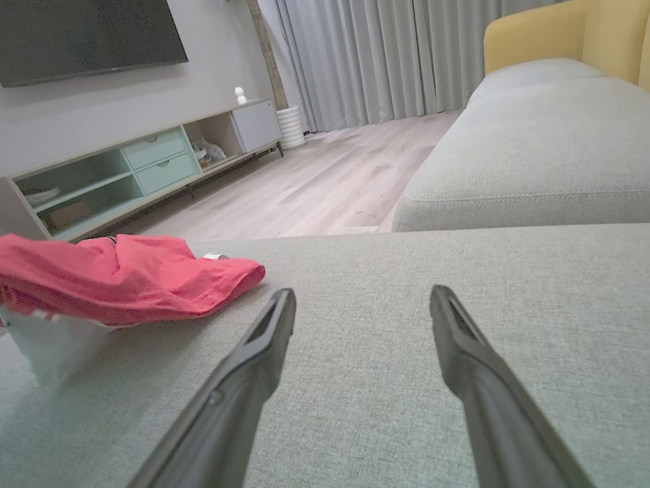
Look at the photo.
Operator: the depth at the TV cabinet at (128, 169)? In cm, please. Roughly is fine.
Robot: Estimated at 201 centimetres.
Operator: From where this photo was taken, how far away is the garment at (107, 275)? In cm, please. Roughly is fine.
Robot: 27 centimetres from the camera.
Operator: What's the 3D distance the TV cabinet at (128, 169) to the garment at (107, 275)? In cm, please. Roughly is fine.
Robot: It comes to 202 centimetres.
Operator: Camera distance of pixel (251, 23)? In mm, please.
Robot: The depth is 3251 millimetres.
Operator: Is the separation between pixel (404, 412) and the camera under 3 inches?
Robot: no
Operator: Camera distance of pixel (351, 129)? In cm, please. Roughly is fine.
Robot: That's 368 centimetres.
